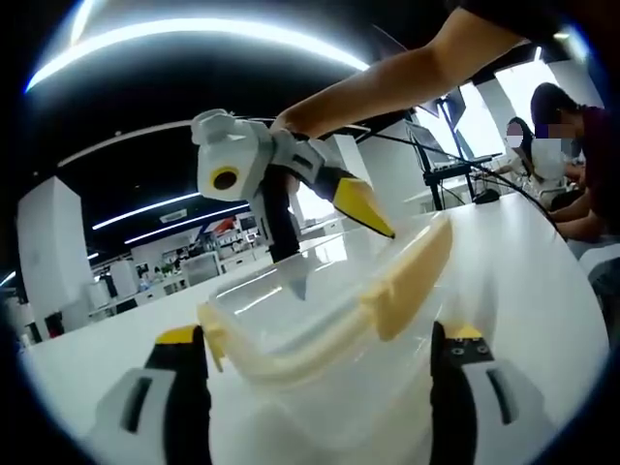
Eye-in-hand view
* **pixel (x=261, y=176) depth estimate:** 19.7 cm.
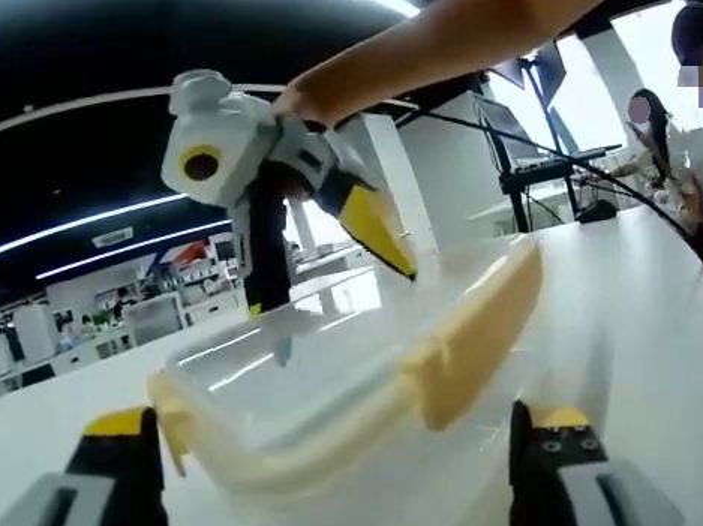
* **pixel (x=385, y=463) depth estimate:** 13.0 cm.
